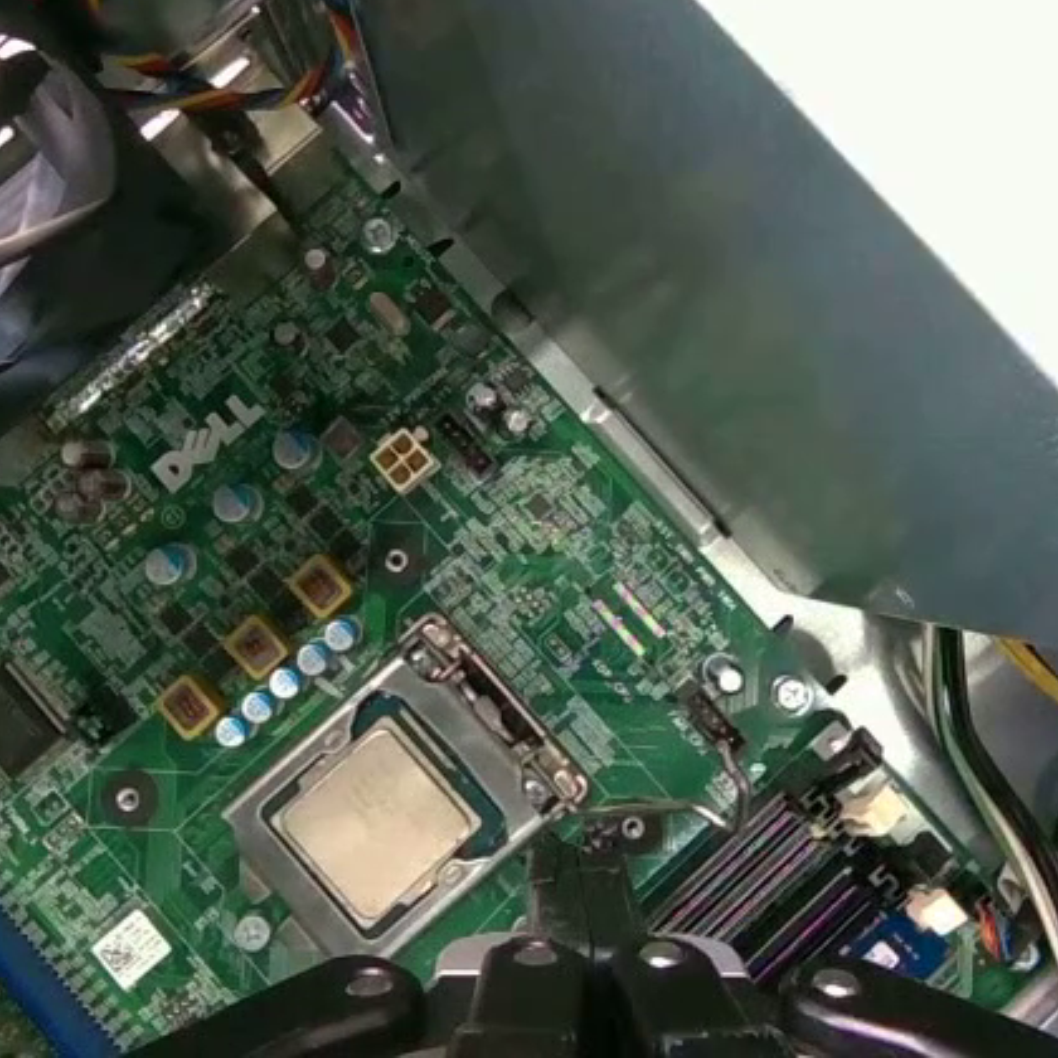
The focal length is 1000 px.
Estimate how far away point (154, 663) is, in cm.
21.1
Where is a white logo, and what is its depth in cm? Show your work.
Pixel: (200, 447)
Opposite edges: (162, 479), (245, 407)
Size in the image = √((245 - 162)² + (479 - 407)²) = 110 px
Actual size ≈ 2.4 cm
Distance from the camera = focal length × actual size / size in the image = 1000 × 2.4 / 110 = 21.8 cm
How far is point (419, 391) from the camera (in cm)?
21.7
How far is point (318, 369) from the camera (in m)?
0.217
